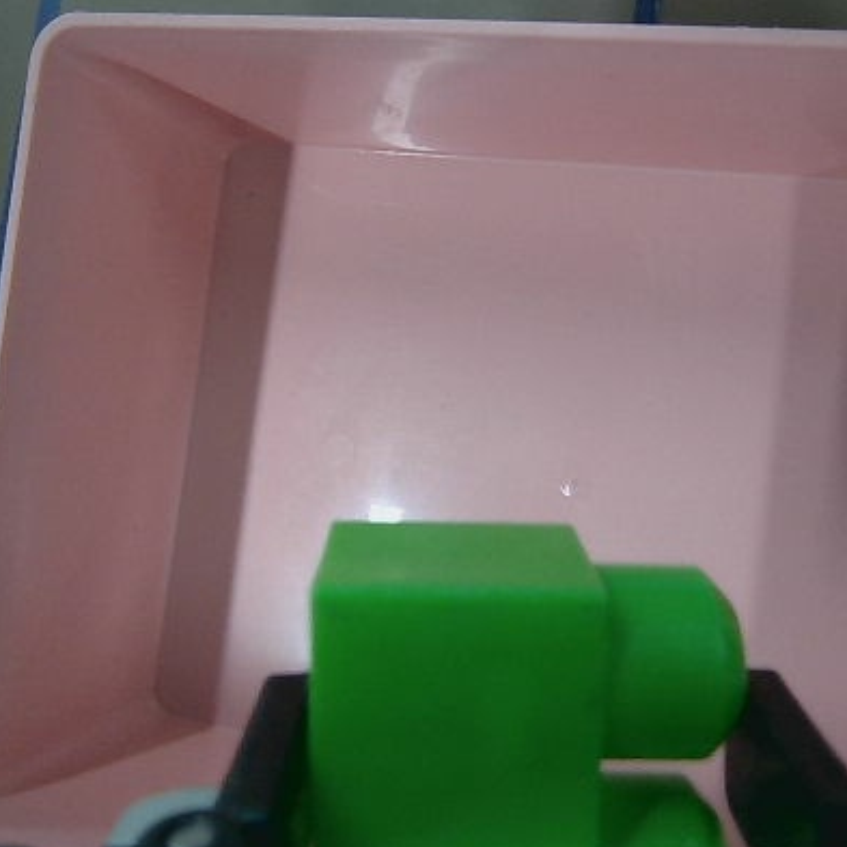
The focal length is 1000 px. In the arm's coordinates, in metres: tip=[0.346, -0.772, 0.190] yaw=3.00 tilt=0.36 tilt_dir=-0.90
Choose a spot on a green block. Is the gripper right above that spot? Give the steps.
Green block: pixel (462, 636)
Where the gripper would land: (517, 718)
Error right in the picture ≈ 0.000 m
Error up in the picture ≈ 0.017 m
Picture right, in the arm's axes = (cos(yaw), sin(yaw)) = (cos(3.00), sin(3.00)) = (-0.990, 0.141)
Picture up, in the arm's axes = (-sin(yaw), cos(yaw)) = (-0.141, -0.990)
Move = error right × picture right + error up × picture up = 0.000 × (-0.990, 0.141) + 0.017 × (-0.141, -0.990) = (-0.002, -0.017) m
Goal = tip + move = (0.346, -0.772) + (-0.002, -0.017) = (0.344, -0.789) m
Length of the move = √((-0.002)² + (-0.017)²) = 0.017 m
Lined up (within 0.02 m)? 0.017 < 0.02, so yes
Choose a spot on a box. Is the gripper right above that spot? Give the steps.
Box: pixel (753, 304)
Where the gripper would land: (517, 718)
Error right in the picture ≈ 0.045 m
Error up in the picture ≈ 0.096 m
Picture right, in the arm's axes = (cos(yaw), sin(yaw)) = (cos(3.00), sin(3.00)) = (-0.990, 0.141)
Picture up, in the arm's axes = (-sin(yaw), cos(yaw)) = (-0.141, -0.990)
Move = error right × picture right + error up × picture up = 0.045 × (-0.990, 0.141) + 0.096 × (-0.141, -0.990) = (-0.058, -0.089) m
Goal = tip + move = (0.346, -0.772) + (-0.058, -0.089) = (0.288, -0.861) m
Length of the move = √((-0.058)² + (-0.089)²) = 0.106 m
Lined up (within 0.02 m)? 0.106 ≥ 0.02, so no
